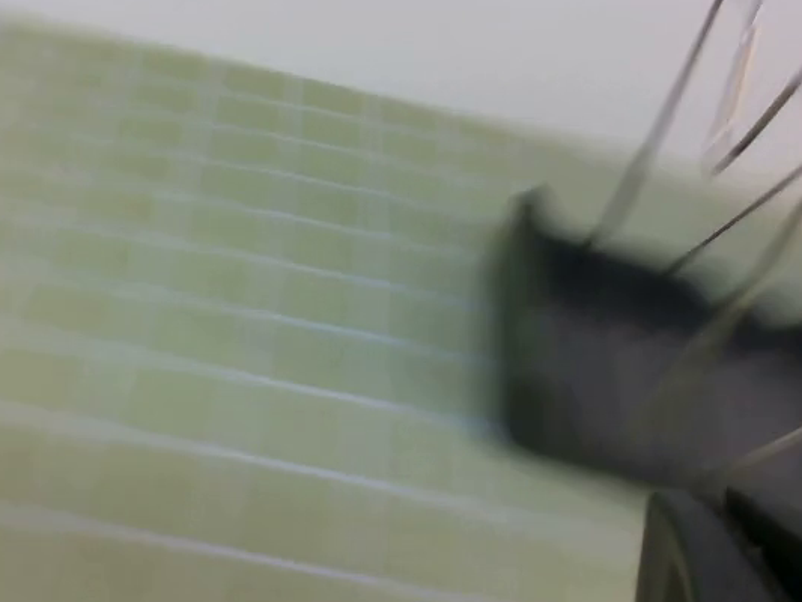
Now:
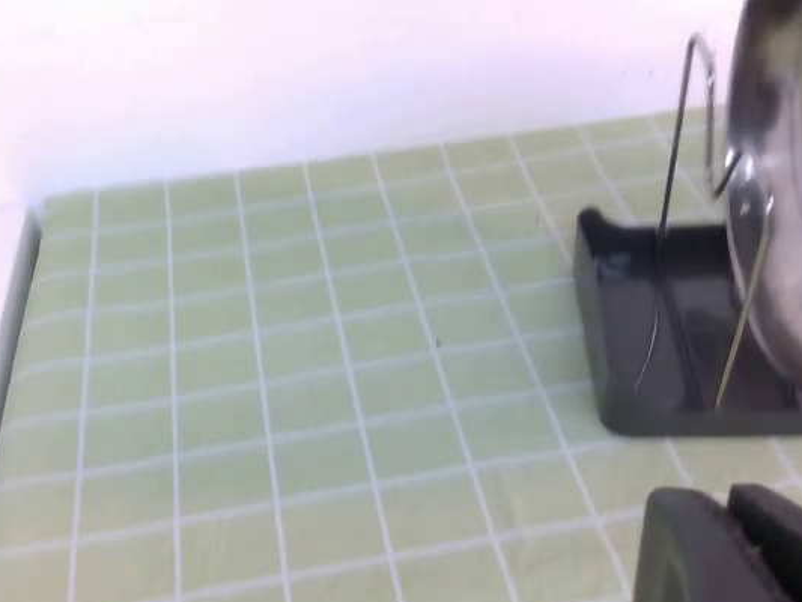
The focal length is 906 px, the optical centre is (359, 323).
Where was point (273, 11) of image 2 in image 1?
out of view
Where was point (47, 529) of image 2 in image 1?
out of view
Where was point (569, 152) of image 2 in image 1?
[573, 174]
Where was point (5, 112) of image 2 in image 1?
out of view
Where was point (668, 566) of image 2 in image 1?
on the gripper
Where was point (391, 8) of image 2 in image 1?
out of view
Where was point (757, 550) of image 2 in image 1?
on the gripper
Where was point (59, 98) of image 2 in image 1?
out of view
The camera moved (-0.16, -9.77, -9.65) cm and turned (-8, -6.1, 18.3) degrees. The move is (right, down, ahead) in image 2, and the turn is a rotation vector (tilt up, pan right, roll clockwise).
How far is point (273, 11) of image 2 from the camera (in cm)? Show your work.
Match in image 1: out of view, so can't triangulate
Depth ≈ 57.2 cm
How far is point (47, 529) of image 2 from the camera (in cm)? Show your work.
Match in image 1: out of view, so can't triangulate
Depth ≈ 44.7 cm
